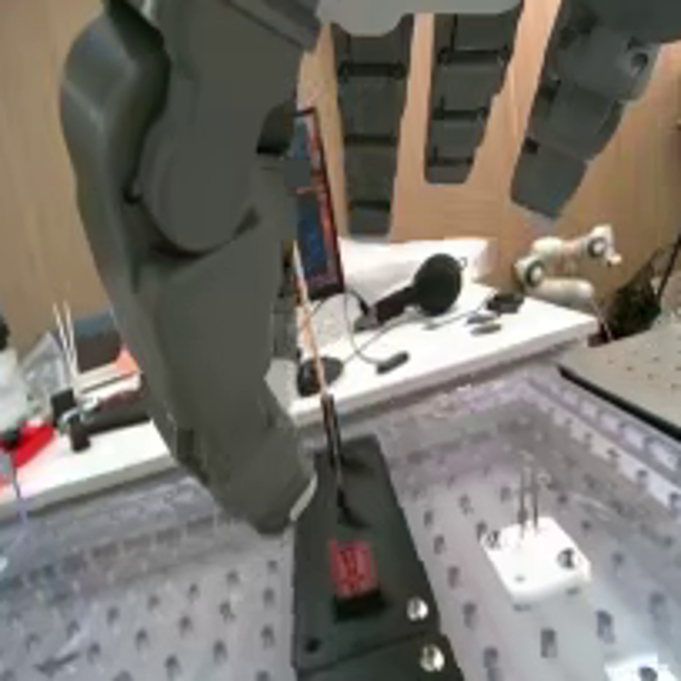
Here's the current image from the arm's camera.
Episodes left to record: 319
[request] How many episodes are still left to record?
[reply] There are 319 episodes left to record.
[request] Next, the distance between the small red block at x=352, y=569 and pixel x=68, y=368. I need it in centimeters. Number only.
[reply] 113.3
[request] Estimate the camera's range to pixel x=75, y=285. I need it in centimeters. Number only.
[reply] 250.5
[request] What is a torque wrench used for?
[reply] A torque wrench is used to tighten a bolt or nut to a set amount of turning force.
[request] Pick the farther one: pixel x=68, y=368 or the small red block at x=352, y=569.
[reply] pixel x=68, y=368
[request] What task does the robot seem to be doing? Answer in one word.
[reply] Assembly
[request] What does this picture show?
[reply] It shows a grey robotic hand above a black fixture with a red part on it, with a cluttered white table in the background.
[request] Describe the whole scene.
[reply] A dark grey robotic hand reaches down over a work surface with a regular pattern of holes, covered in something clear and shiny. Below it is a black fixture with a small red part on it, and a white block with two thin metal pins sits to the right. Behind are a cluttered white table, a screen and a wood-toned wall.
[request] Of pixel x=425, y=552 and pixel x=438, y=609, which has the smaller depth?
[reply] pixel x=438, y=609
